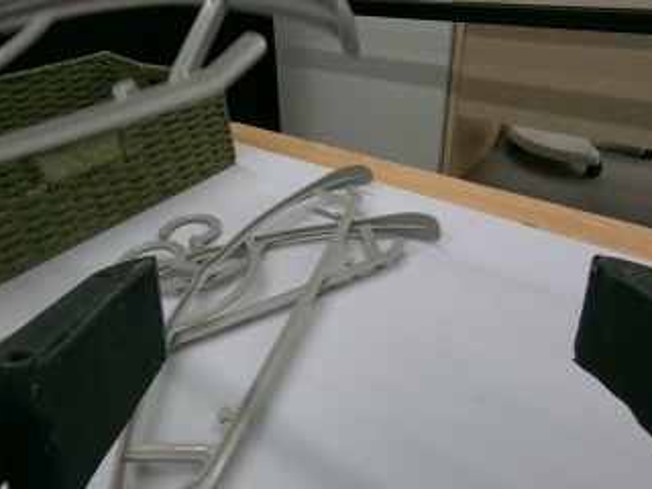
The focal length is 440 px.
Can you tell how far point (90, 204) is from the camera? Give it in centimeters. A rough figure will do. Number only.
45
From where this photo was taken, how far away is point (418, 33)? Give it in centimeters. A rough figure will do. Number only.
141
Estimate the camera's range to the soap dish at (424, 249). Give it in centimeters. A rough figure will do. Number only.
no soap dish in view
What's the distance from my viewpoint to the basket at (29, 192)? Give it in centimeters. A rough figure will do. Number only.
41
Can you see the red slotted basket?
no
